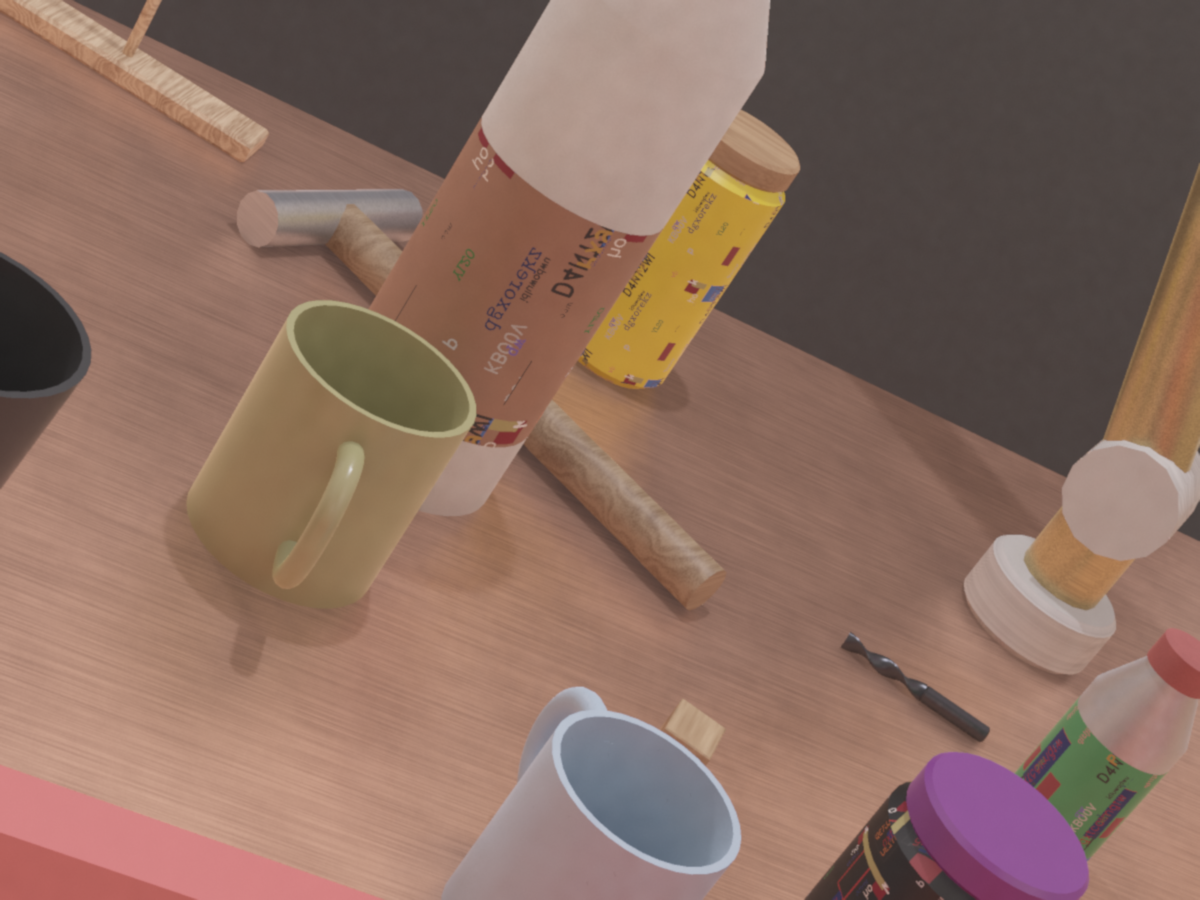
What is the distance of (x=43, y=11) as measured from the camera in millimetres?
1109

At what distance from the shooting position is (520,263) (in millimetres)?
885

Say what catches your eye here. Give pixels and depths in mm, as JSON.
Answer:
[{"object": "jar", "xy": [694, 256], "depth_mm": 1105}, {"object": "mug", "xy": [329, 454], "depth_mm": 808}]

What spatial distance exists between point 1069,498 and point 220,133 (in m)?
0.470

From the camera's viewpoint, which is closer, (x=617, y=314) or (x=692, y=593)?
(x=692, y=593)

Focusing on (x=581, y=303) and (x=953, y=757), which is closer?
(x=953, y=757)

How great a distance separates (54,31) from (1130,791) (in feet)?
2.098

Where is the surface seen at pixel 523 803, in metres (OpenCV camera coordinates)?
(-0.025, 0.116, 0.720)

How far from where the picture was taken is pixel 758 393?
1.239 metres

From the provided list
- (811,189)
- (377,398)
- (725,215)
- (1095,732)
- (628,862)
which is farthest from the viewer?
(811,189)

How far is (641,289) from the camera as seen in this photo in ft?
3.662

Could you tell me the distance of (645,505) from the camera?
100.4cm

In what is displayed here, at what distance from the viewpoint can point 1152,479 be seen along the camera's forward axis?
1097mm

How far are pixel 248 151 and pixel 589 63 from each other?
31.8 cm

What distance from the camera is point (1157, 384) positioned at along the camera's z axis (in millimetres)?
1095

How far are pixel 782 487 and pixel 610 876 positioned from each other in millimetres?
483

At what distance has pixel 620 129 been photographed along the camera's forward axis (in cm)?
85.6

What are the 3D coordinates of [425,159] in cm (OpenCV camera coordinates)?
(-12.1, -20.2, 152.5)
